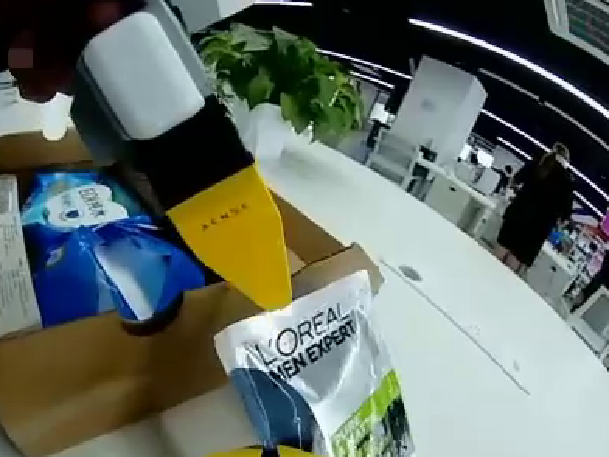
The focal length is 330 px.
closer one (the blue wipes pack @ (109, 249), the white table @ (504, 420)) ... blue wipes pack
3D distance between the white table @ (504, 420) and the pouch @ (320, 389) (cm) ... 29
depth margin the plant @ (285, 75) over the narrow white carton @ (6, 274) (cm) ... 50
the pouch @ (320, 389) depth (cm) ... 12
lens-to-box @ (61, 367) distance (cm) ... 9
depth reading for pixel (111, 109) (cm) ... 7
pixel (126, 45) distance from viewpoint (cm) ... 6
closest between pixel (249, 369) and pixel (202, 45) ... pixel (249, 369)
